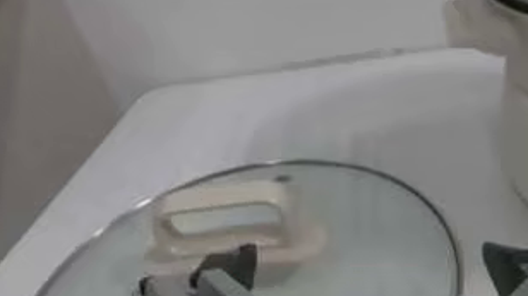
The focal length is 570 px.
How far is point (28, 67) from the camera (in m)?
0.711
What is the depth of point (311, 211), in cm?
42.2
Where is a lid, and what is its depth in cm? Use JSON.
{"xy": [354, 236], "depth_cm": 39.0}
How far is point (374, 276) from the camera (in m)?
0.355
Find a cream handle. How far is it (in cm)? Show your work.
Position in the image: (246, 194)
Opposite edges: (154, 225), (293, 210)
Size in the image = sqrt((293 - 154)**2 + (225 - 210)**2) = 140 px
True size ~ 8.7 cm
Depth = focal length * true size / size in the image = 570 * 8.7 / 140 = 35.4 cm
